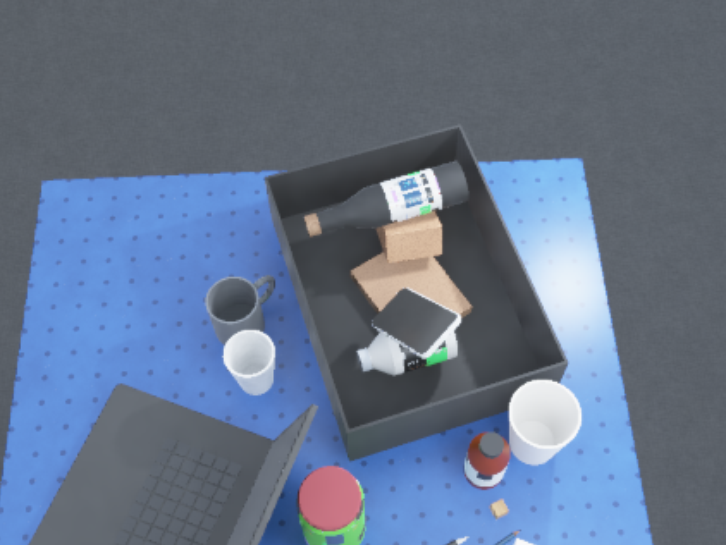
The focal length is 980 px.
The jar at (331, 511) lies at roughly 1.14 m from the camera.
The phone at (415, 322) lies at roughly 1.28 m from the camera.
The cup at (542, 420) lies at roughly 1.33 m from the camera.
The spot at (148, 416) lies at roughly 1.34 m from the camera.
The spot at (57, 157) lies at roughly 2.71 m from the camera.
